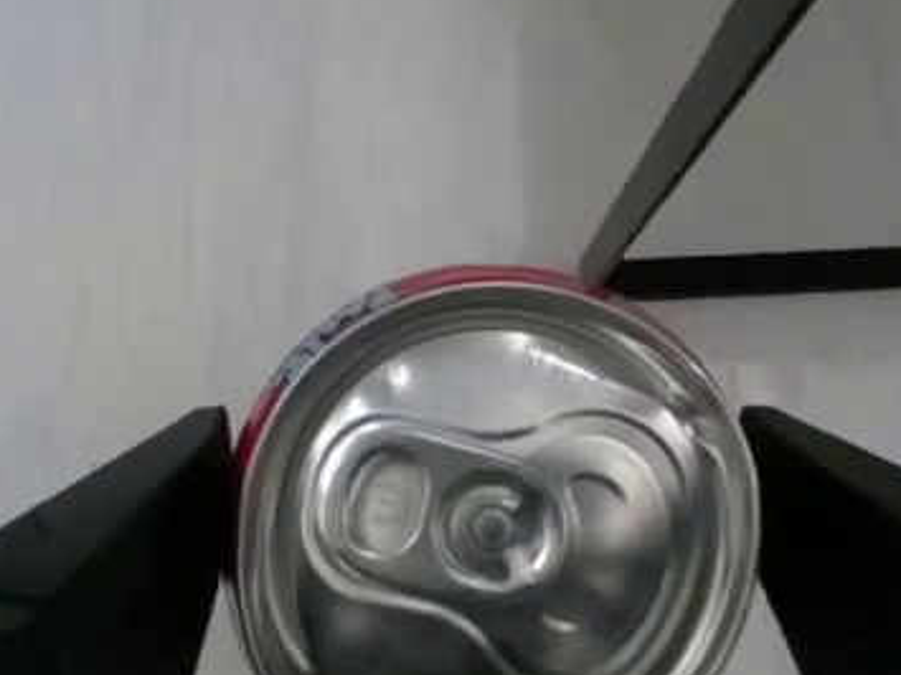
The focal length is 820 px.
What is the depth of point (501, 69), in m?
0.224
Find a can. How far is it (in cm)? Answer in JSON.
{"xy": [498, 513], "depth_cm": 8.5}
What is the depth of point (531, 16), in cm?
22.7
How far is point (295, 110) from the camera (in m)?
0.224
